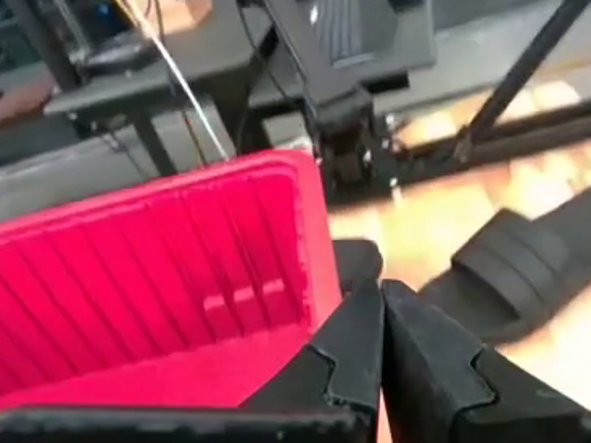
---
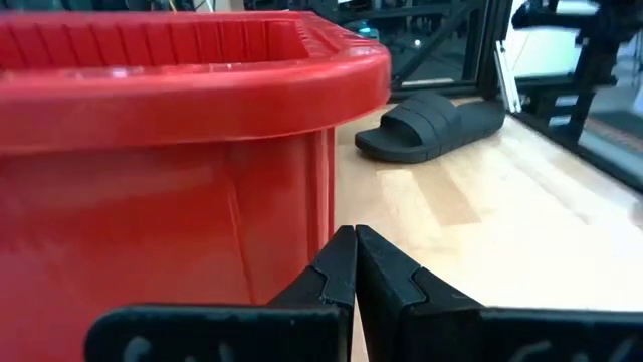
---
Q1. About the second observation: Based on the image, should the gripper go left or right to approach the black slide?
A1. right

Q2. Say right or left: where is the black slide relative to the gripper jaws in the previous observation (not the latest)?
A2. right

